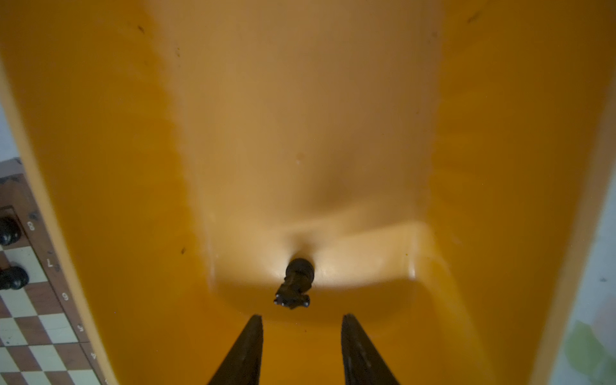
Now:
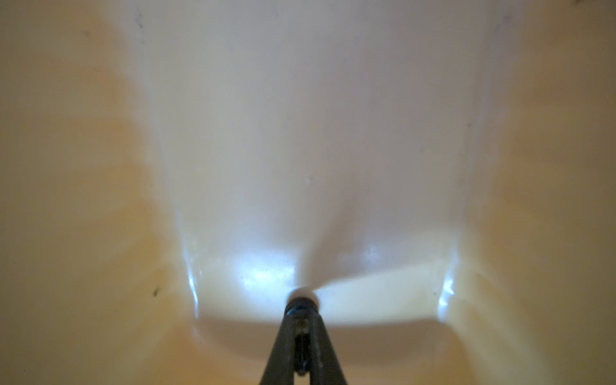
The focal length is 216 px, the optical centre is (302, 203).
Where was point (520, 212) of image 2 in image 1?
[457, 177]
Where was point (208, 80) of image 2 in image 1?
[224, 89]
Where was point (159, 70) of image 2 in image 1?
[191, 84]
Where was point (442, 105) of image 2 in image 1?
[396, 100]
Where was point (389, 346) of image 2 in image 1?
[372, 304]
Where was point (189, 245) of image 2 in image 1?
[209, 217]
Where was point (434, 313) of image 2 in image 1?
[406, 272]
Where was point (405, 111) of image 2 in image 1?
[368, 105]
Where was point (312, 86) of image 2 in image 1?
[298, 91]
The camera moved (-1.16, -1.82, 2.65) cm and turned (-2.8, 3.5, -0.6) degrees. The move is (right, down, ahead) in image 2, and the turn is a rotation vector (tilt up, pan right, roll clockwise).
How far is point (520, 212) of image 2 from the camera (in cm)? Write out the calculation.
Same point in image 1: (457, 177)
Lens distortion: small
Without the rotation = (457, 177) rotated by (2.8, -3.5, 0.6) degrees = (439, 169)
Parallax in x = 439 - 520 = -81 px
Pixels from centre = 439 - 302 = 137 px
Depth = (focal length × move right - pixels from centre × move ahead) / parallax = (216 × (-1.16) - 137 × 2.65) / (-81) = (-250.56 - 363.05) / (-81) = -613.61 / (-81) = 7.6 cm
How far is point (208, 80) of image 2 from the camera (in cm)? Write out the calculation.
Same point in image 1: (224, 89)
Lens distortion: small, but non-square pixels can throw off triangulation
Depth by eye ≈ 8.3 cm
